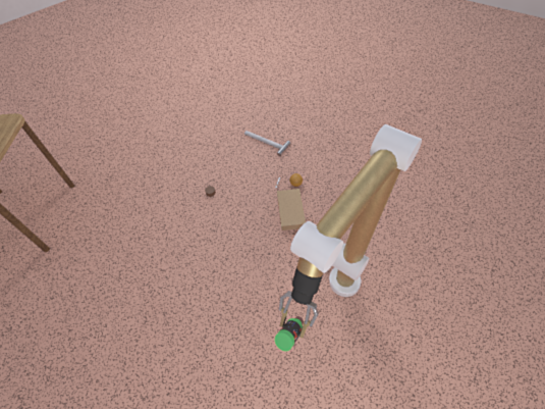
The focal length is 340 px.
How far off is the bottle at (288, 334) from whoever took this picture? Give it in cm. Roughly is fine. Say it as you would aloud.
Ninety-two centimetres
what depth is the surface at (295, 331) at
Give it in cm. Roughly is fine. Say it as you would aloud.
Ninety-four centimetres
Between the box at (290, 209) and the hammer at (269, 142), which is further from where the shot was taken?
The hammer
Estimate the distance between the camera and the surface at (407, 361). Give it in cm. Roughly is fine. Say it as you would aloud.
One hundred twenty-one centimetres
How far back from the lens is the surface at (291, 209)? Give it in cm. Roughly is fine. Say it as you would aloud.
One hundred fifty-eight centimetres
